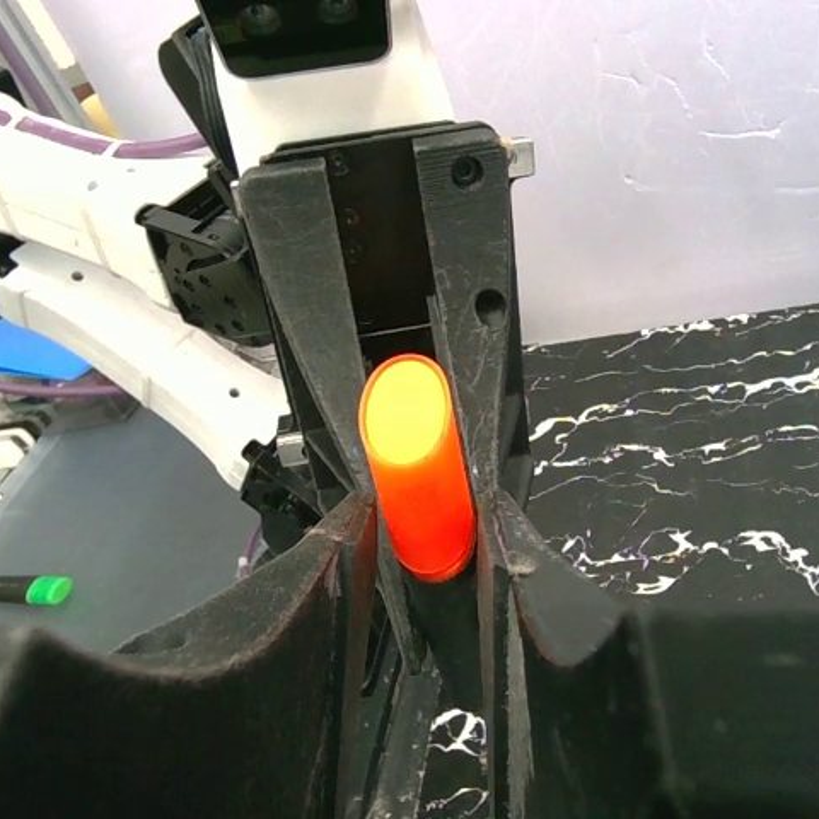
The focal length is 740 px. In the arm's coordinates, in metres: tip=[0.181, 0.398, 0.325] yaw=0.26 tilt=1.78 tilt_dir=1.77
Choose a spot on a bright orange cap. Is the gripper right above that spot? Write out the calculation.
Bright orange cap: at (408, 417)
Where the gripper would land: below the image
Offset right in the image ≈ 0.008 m
Offset up in the image ≈ -0.010 m (measured in the arm's xy plane; from this camera angle, the point appears above the landing spot)
Image right, in the arm's axes = (cos(yaw), sin(yaw)) = (cos(0.26), sin(0.26)) = (0.966, 0.257)
Image up, in the arm's axes = (-sin(yaw), cos(yaw)) = (-0.257, 0.966)
Move = offset right × image right + offset up × image up = 0.008 × (0.966, 0.257) + (-0.010) × (-0.257, 0.966) = (0.010, -0.008) m
Target = tip + move = (0.181, 0.398) + (0.010, -0.008) = (0.191, 0.390) m
Length of the move = √(0.010² + (-0.008)²) = 0.013 m
Lined up (within 0.02 m)? 0.013 < 0.02, so yes
